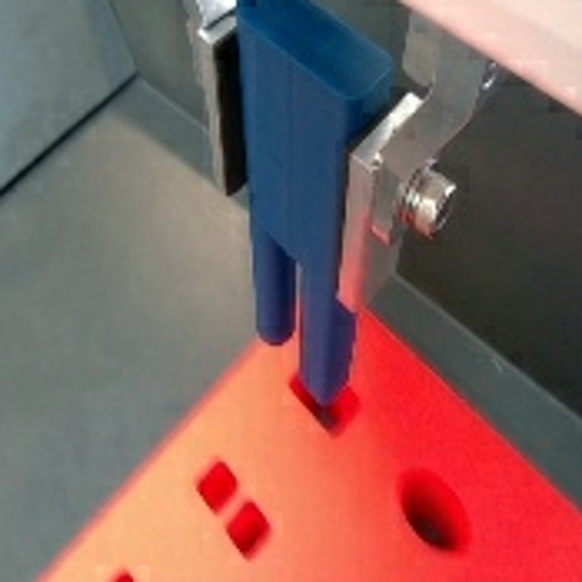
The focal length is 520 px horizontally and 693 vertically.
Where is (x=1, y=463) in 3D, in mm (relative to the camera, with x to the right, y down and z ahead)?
(-198, 89, 343)

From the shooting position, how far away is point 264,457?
277 mm

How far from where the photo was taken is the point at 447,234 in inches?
13.58

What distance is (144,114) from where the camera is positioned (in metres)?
0.506

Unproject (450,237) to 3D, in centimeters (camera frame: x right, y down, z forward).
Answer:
(10.4, -2.6, 34.4)

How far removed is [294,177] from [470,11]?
60 millimetres

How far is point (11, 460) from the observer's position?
1.125 ft

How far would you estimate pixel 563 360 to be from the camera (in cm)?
32.1

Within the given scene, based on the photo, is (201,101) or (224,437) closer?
(224,437)

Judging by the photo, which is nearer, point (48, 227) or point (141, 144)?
point (48, 227)

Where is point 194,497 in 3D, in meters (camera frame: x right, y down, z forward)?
(-0.051, 0.082, 0.269)

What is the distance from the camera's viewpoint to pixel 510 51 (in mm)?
73

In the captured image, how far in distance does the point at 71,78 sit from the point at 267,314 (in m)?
0.410

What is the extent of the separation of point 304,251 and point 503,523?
0.580ft

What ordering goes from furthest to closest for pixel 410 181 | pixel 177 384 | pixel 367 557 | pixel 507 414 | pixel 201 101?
pixel 201 101 > pixel 177 384 > pixel 507 414 > pixel 367 557 > pixel 410 181

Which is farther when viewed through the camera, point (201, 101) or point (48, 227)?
point (201, 101)

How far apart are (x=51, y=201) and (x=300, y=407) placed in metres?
0.301

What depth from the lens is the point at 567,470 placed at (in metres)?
0.311

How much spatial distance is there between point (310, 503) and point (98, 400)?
0.177 m

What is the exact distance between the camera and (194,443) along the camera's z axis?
0.931 feet

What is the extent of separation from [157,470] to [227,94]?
0.622 feet

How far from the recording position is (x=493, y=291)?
337mm

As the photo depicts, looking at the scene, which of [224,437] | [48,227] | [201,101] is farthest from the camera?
[201,101]
